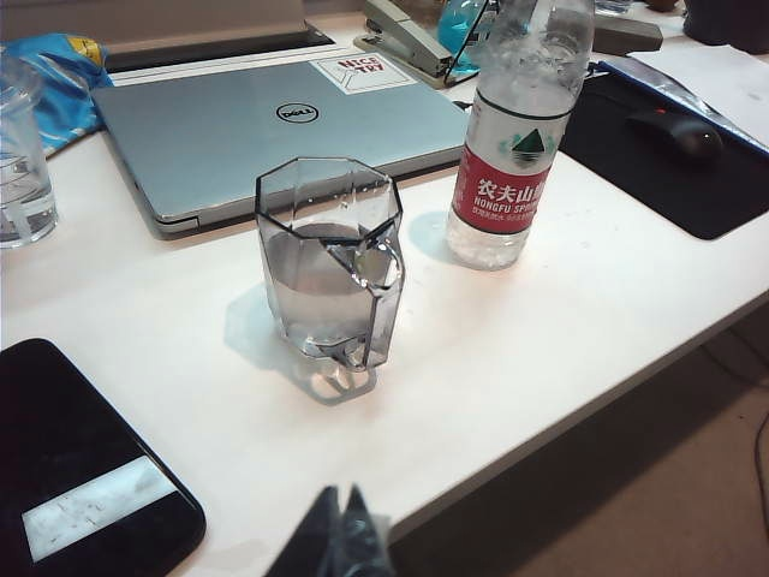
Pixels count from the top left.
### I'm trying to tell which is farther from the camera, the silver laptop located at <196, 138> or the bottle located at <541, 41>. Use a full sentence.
Out of the silver laptop located at <196, 138> and the bottle located at <541, 41>, the one further from the camera is the silver laptop.

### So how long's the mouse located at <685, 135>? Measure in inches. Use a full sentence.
Taking its longest dimension, the mouse located at <685, 135> measures about 4.0 inches.

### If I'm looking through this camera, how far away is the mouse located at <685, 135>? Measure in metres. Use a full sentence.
The mouse located at <685, 135> is at a depth of 0.556 metres.

